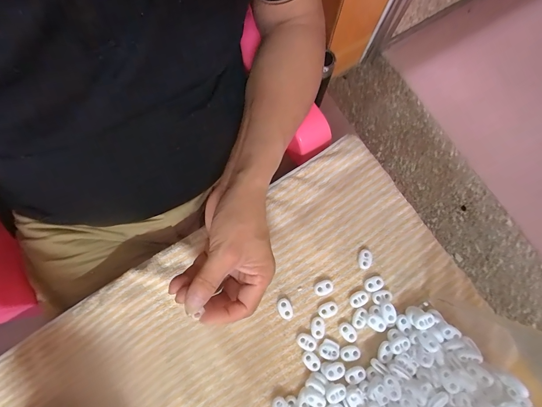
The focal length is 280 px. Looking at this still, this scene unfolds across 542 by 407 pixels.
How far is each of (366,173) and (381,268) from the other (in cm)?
11.7

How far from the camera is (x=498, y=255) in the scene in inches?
32.40

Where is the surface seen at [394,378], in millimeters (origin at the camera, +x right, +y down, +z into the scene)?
(127, 179, 286)

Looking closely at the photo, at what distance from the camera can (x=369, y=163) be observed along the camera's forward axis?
352 mm

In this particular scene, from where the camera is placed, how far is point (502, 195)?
94.4cm

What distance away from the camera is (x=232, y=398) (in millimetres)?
301

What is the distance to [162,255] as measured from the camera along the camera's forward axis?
1.078ft

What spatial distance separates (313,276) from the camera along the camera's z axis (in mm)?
326

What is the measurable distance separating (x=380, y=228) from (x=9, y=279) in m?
0.445

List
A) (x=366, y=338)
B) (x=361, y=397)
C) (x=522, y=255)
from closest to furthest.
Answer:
(x=361, y=397) < (x=366, y=338) < (x=522, y=255)

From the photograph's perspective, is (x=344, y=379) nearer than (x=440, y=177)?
Yes

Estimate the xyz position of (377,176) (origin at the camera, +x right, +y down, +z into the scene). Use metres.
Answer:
(0.133, -0.034, 0.350)

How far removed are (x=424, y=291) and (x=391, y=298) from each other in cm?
4.4

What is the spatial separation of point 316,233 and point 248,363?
0.163m

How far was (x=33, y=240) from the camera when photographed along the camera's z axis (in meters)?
0.352

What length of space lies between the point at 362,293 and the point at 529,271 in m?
0.827

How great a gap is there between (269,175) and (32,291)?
32.4 cm

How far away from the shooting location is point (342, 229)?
1.109 feet

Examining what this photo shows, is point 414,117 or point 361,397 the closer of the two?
point 361,397

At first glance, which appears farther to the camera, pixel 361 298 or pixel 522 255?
pixel 522 255

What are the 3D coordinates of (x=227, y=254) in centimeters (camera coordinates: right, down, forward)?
(-3.8, 4.5, 24.5)

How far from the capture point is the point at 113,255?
398mm

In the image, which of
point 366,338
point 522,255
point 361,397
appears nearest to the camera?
point 361,397
